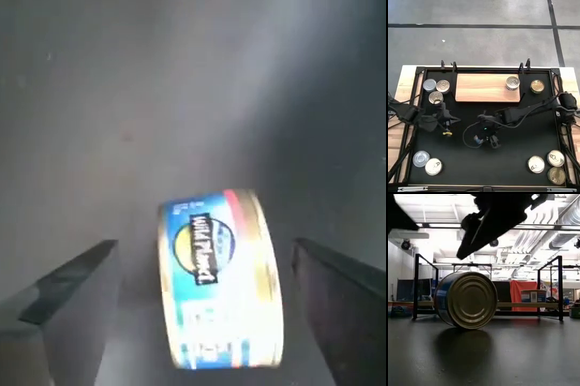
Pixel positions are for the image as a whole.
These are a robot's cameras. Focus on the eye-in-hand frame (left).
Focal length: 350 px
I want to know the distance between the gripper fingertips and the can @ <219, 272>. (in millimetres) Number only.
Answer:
17
